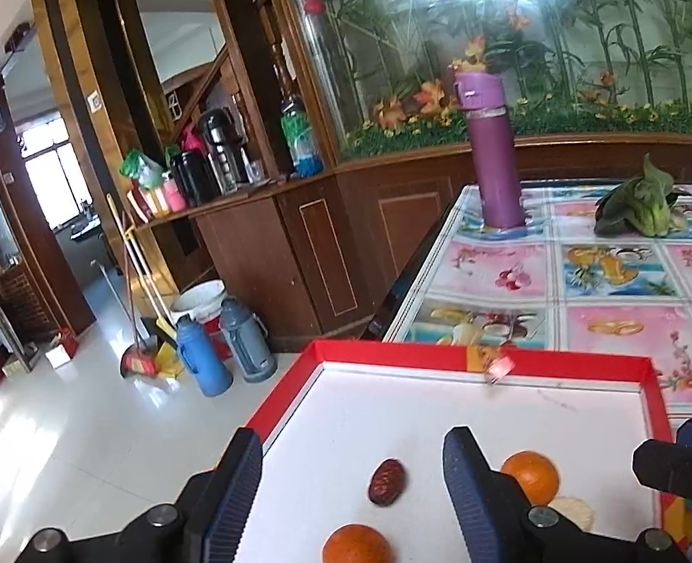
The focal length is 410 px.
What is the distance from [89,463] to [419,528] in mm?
1861

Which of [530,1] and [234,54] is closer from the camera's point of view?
[530,1]

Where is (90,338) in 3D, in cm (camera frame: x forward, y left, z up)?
(281.2, 204.5, -39.0)

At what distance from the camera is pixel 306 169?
4.943ft

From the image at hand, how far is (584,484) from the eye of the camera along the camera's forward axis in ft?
0.594

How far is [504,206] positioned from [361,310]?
1.240 meters

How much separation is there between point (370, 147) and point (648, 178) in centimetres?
117.6

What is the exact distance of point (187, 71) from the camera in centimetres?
454.8

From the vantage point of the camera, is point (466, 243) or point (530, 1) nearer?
point (466, 243)

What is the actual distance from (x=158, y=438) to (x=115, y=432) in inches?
12.69

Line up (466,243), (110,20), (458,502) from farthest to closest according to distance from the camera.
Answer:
1. (110,20)
2. (466,243)
3. (458,502)

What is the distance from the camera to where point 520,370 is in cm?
26.6

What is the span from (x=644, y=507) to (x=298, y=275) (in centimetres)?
150.0

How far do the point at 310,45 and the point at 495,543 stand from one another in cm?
162.3

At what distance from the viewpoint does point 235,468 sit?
0.091 metres

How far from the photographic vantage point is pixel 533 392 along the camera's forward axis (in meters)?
0.259

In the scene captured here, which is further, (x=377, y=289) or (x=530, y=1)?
(x=377, y=289)

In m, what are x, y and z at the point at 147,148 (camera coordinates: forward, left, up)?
(1.856, 1.005, 0.704)

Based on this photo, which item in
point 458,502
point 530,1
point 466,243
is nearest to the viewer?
point 458,502

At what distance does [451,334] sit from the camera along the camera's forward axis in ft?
1.166

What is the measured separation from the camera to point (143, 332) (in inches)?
87.04

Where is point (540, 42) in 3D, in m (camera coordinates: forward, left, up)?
(1.110, -0.643, 0.832)

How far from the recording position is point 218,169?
1.705 metres
